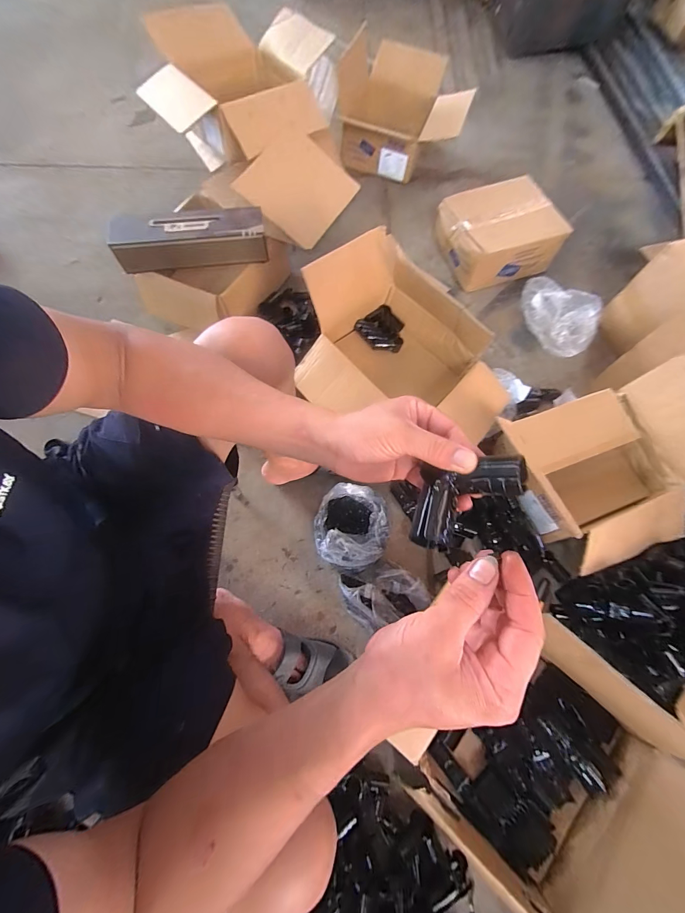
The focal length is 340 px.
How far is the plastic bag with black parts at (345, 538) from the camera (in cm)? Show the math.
Opposite edges: (349, 483), (349, 572)
Real size ≈ 20.0 cm
Size in pixels = 572 − 483 = 89 px
Depth = focal length × real size ÷ size in pixels = 340 × 20.0 ÷ 89 = 76.4 cm
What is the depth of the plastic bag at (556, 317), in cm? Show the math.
Opposite edges: (520, 300), (597, 329)
Real size ≈ 24.2 cm
Size in pixels = √((597 − 520)² + (329 − 300)²) = 82 px
Depth = focal length × real size ÷ size in pixels = 340 × 24.2 ÷ 82 = 100.3 cm
